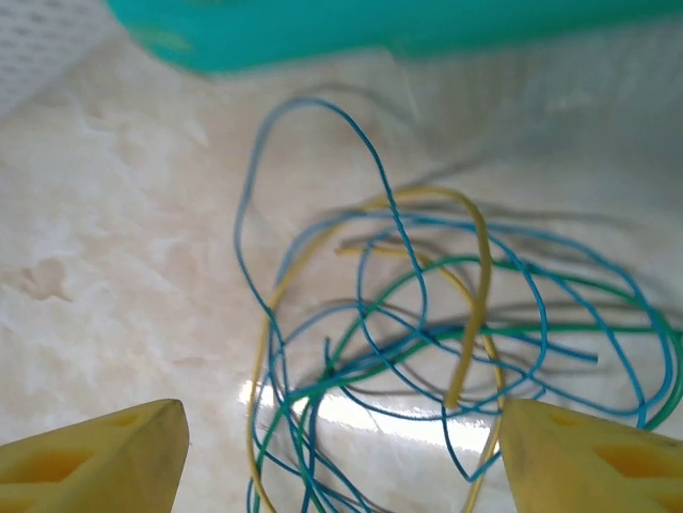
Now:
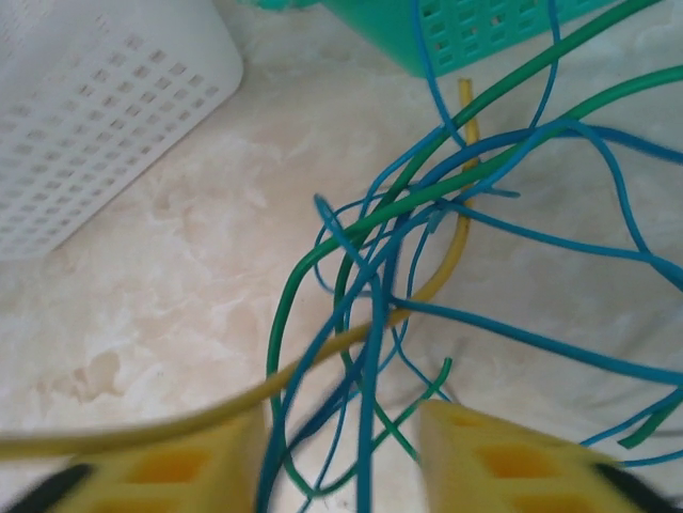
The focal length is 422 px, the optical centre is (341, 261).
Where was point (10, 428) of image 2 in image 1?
out of view
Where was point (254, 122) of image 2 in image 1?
hidden
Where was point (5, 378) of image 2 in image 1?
out of view
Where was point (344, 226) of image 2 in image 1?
hidden
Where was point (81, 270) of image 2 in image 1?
[14, 166]
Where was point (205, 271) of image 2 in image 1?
[144, 201]
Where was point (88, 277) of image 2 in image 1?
[22, 175]
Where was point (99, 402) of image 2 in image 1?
[50, 303]
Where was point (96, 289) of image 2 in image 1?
[33, 191]
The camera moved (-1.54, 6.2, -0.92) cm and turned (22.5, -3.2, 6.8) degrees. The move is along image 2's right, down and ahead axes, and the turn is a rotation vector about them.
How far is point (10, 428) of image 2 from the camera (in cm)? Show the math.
Match in image 1: out of view, so can't triangulate
Depth: about 27.0 cm
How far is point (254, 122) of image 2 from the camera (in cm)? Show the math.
Match in image 1: hidden, so can't triangulate
Depth: about 23.4 cm
